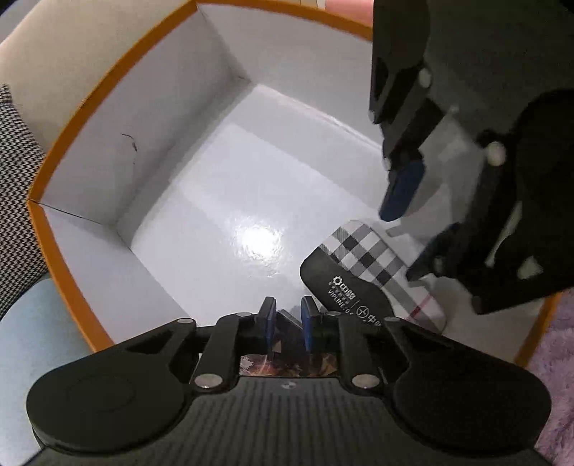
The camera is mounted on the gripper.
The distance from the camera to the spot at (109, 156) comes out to 165 mm.
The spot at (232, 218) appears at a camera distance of 190 mm.
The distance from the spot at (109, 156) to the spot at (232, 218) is 112 mm.
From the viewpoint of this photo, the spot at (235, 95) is 208 mm away.
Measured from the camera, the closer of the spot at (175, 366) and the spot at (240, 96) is the spot at (175, 366).
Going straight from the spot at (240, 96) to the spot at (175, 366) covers 212 mm.
